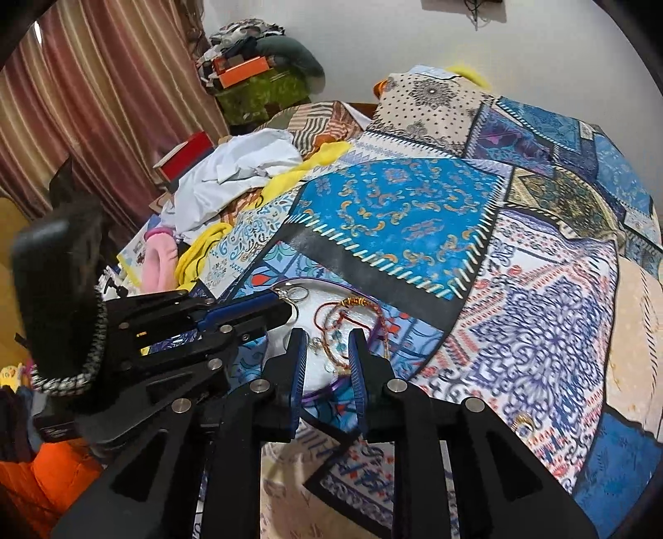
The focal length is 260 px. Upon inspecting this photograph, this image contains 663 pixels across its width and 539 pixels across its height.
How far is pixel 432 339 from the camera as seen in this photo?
186 mm

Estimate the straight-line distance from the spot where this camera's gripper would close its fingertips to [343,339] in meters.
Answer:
0.05

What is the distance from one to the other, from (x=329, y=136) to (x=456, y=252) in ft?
2.52

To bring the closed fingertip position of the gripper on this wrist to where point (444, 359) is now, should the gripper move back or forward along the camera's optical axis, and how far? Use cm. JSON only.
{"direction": "forward", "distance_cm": 2.7}

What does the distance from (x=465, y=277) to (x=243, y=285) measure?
0.22 metres

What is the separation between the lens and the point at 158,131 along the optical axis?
1211mm

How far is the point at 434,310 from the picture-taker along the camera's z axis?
0.20 m

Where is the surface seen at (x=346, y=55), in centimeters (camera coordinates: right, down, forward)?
(13.6, -127.8, 108.2)

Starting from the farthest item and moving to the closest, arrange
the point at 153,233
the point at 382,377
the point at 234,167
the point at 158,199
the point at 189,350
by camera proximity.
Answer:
1. the point at 158,199
2. the point at 234,167
3. the point at 153,233
4. the point at 189,350
5. the point at 382,377

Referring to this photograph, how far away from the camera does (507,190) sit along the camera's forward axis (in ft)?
0.92

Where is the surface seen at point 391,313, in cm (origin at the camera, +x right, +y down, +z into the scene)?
(5.9, 3.3, 21.1)

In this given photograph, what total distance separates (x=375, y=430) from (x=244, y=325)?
0.10 m

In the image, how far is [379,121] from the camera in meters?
0.49

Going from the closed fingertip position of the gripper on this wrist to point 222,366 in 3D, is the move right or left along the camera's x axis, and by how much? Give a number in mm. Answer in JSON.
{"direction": "left", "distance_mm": 48}

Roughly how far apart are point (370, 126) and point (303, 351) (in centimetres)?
54.7

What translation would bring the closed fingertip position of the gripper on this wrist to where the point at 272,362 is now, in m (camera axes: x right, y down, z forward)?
(-0.021, -0.003, -0.036)

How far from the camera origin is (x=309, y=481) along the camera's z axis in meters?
0.11

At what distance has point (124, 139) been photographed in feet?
3.43

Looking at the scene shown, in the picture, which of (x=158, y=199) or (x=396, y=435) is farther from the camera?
(x=158, y=199)

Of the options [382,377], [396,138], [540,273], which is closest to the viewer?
[382,377]

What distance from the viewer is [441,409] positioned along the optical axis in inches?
2.74

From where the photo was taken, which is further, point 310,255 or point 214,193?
point 214,193

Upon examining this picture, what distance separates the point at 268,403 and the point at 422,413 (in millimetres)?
48

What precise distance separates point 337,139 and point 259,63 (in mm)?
804

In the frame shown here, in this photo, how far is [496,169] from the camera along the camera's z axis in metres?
0.31

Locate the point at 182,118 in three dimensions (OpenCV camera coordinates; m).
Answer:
(-0.924, -1.025, 1.264)

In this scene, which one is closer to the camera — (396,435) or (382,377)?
(396,435)
